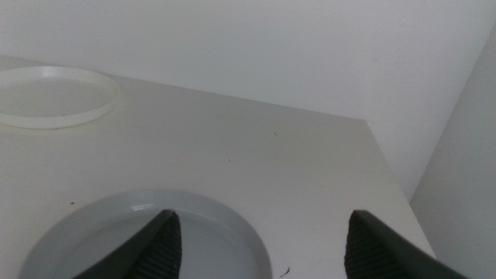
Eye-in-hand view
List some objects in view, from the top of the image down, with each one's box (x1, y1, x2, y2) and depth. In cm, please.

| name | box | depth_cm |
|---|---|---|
| white round tray | [0, 67, 119, 129] | 52.2 |
| white round tray | [19, 189, 272, 279] | 32.0 |

